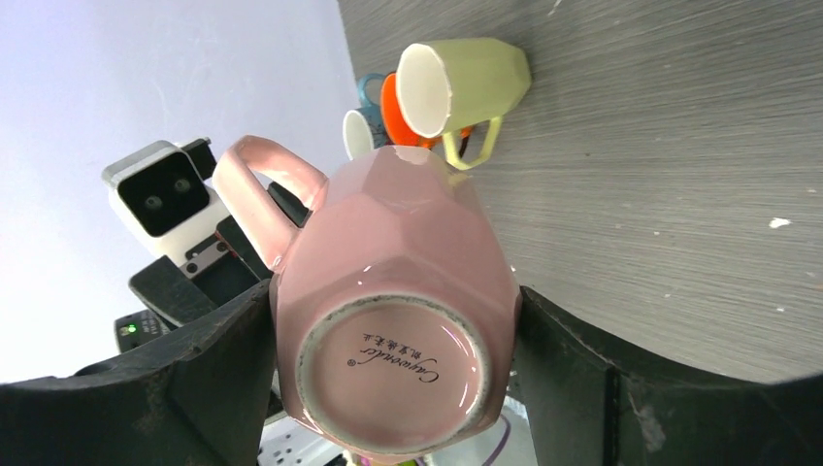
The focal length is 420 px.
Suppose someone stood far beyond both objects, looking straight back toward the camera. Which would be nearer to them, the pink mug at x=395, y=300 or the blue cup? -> The blue cup.
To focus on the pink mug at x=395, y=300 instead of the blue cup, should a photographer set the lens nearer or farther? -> Nearer.
